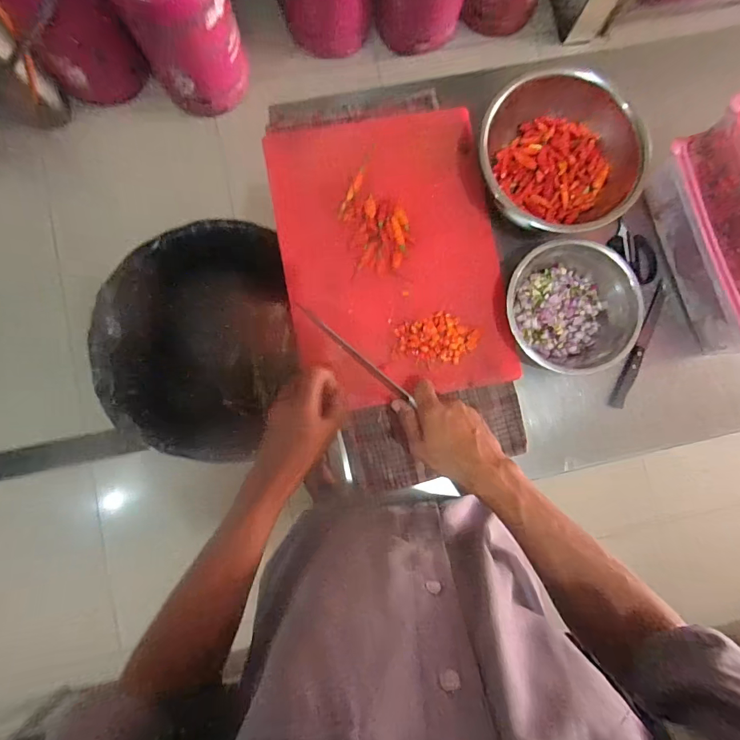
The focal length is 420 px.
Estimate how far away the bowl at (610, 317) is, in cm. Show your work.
Edges: (505, 307), (644, 307)
Physical size ≈ 18.2 cm
Size in pixels = 644 − 505 = 139 px
Depth = focal length × physical size ÷ size in pixels = 420 × 18.2 ÷ 139 = 55.0 cm
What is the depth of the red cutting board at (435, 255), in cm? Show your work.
Edges: (392, 114), (443, 393)
Physical size ≈ 38.3 cm
Size in pixels = √((443 − 392)² + (393 − 114)²) = 284 px
Depth = focal length × physical size ÷ size in pixels = 420 × 38.3 ÷ 284 = 56.6 cm
